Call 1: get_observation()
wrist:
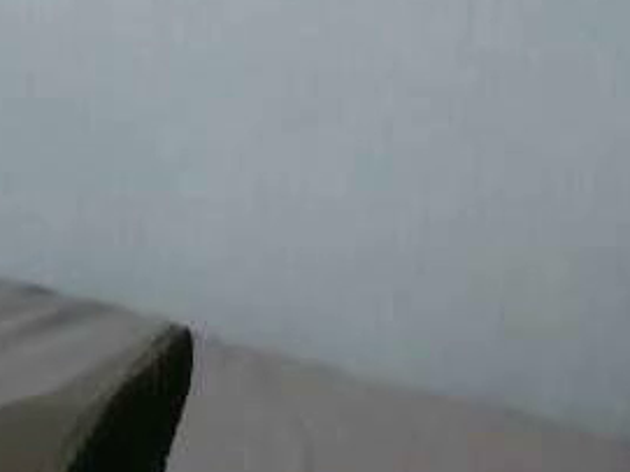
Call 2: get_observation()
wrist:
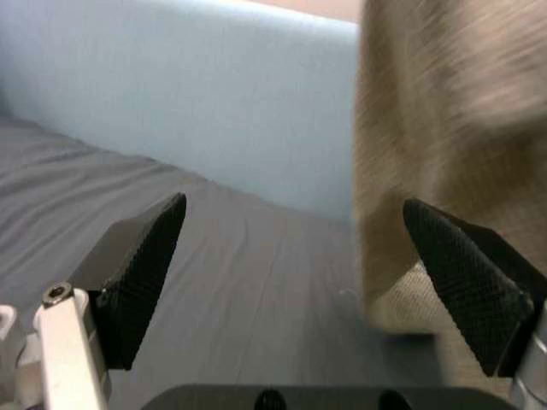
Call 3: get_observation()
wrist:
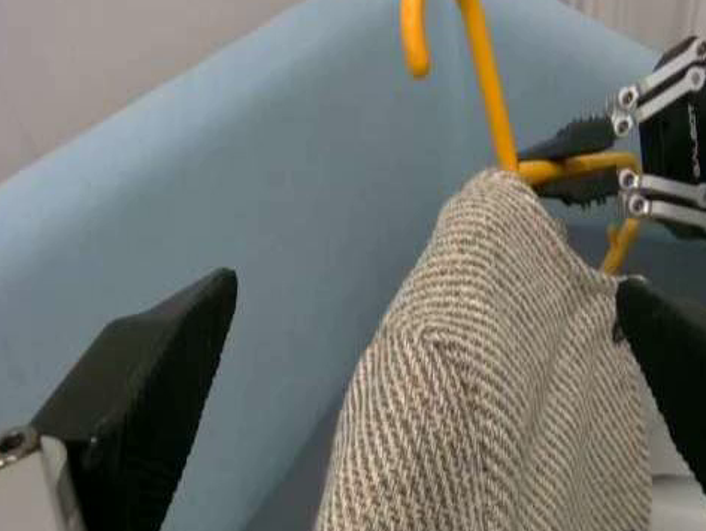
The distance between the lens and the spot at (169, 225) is 0.518 meters.
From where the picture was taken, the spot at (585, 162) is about 0.290 meters away.
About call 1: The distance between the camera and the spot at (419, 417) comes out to 0.635 meters.
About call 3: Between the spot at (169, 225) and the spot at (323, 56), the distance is 0.259 meters.
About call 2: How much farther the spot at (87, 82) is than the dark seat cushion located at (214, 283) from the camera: 0.361 meters.
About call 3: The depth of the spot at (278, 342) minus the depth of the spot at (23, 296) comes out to 0.209 meters.
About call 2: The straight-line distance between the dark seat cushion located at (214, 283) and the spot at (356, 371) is 0.230 meters.
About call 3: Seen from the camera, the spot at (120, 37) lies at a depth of 0.592 meters.
